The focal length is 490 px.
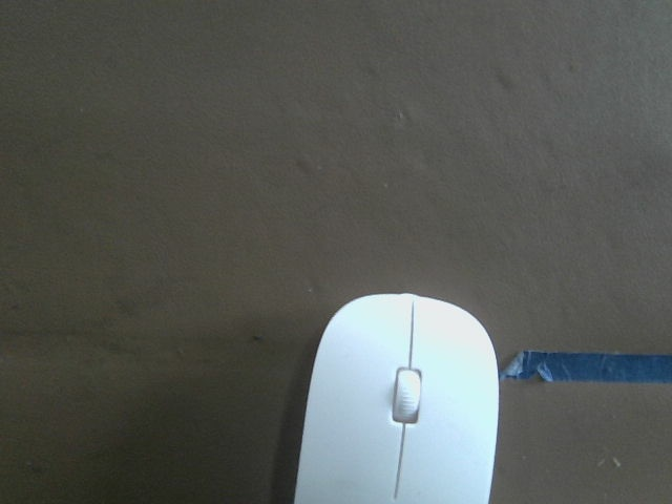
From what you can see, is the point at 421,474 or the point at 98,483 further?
the point at 98,483

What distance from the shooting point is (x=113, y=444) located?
0.164 metres

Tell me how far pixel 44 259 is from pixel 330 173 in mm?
96

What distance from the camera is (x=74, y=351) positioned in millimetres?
160

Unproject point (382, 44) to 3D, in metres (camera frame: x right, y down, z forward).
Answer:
(0.014, -0.064, 0.149)

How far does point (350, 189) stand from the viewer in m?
0.155

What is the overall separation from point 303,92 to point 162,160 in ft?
0.161

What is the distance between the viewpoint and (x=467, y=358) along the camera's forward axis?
14.3 centimetres

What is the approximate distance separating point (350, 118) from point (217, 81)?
0.138 ft

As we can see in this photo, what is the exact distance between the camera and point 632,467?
166 mm

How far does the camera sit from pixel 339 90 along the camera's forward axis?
5.94 inches

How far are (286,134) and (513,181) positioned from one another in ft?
0.240

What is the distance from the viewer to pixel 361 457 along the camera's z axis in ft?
0.453

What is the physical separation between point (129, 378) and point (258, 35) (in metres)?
0.117

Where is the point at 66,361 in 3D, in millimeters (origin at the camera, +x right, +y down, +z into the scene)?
(-89, 35, 161)

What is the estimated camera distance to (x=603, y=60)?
150 millimetres

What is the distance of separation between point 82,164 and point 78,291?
41 mm

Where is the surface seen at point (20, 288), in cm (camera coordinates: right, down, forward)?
(-10.2, 1.1, 15.7)

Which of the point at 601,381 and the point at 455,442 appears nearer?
the point at 455,442

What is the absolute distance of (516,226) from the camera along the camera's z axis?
6.15 inches
